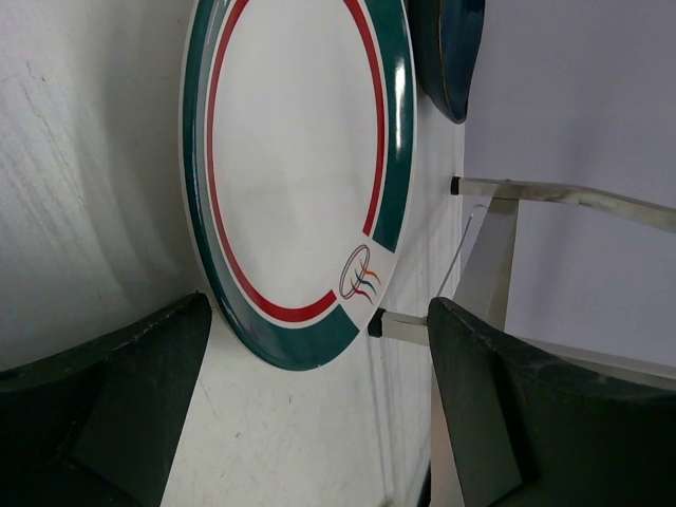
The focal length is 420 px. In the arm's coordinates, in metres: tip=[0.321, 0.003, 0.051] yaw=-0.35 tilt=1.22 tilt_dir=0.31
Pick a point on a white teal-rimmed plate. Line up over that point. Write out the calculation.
White teal-rimmed plate: pixel (299, 94)
Where the gripper would land: (252, 292)
Offset right in the picture ~ 0.053 m
Offset up in the picture ~ 0.077 m
Picture right, in the arm's axes = (cos(yaw), sin(yaw)) = (cos(-0.35), sin(-0.35)) = (0.939, -0.343)
Picture up, in the arm's axes = (-sin(yaw), cos(yaw)) = (0.343, 0.939)
Move = offset right * picture right + offset up * picture up = 0.053 * (0.939, -0.343) + 0.077 * (0.343, 0.939) = (0.076, 0.054) m
Target = tip + move = (0.321, 0.003) + (0.076, 0.054) = (0.397, 0.057) m
Distance to move = sqrt(0.076**2 + 0.054**2) = 0.093 m
Already lined up (within 0.02 m)? 0.093 >= 0.02, so no
